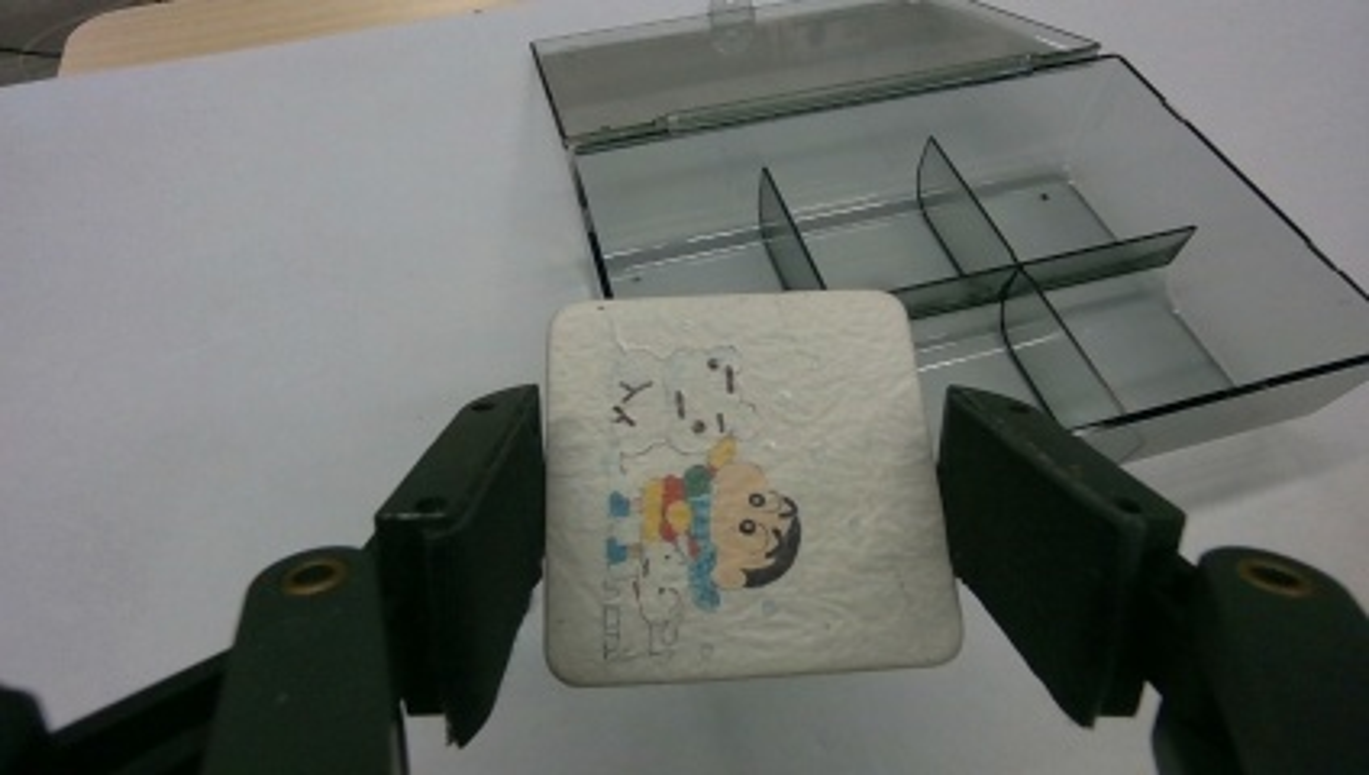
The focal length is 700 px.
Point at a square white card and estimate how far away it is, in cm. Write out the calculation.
Location: (747, 560)
Edges: (550, 494), (933, 478)
Size in the image = √((933 - 550)² + (494 - 478)²) = 383 px
Real size ≈ 4.9 cm
Distance from the camera = focal length × real size / size in the image = 700 × 4.9 / 383 = 9.0 cm
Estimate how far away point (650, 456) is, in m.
0.09
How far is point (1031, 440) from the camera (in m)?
0.08
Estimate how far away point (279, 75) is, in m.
0.29
